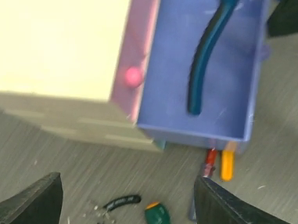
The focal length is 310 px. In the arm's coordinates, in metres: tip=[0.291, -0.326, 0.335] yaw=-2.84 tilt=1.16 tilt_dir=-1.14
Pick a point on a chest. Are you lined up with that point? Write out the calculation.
Chest: pixel (49, 27)
Where the gripper would land if it went straight down: (189, 212)
Error right in the image ≈ -0.097 m
Error up in the image ≈ 0.153 m
Image right, in the arm's axes = (cos(yaw), sin(yaw)) = (cos(-2.84), sin(-2.84)) = (-0.955, -0.297)
Image up, in the arm's axes = (-sin(yaw), cos(yaw)) = (0.297, -0.955)
Move = error right · image right + error up · image up = -0.097 · (-0.955, -0.297) + 0.153 · (0.297, -0.955) = (0.138, -0.117) m
Target = tip + move = (0.291, -0.326) + (0.138, -0.117) = (0.429, -0.443) m
Distance to move = √(0.138² + (-0.117)²) = 0.181 m
Lined up (within 0.02 m)? 0.181 ≥ 0.02, so no
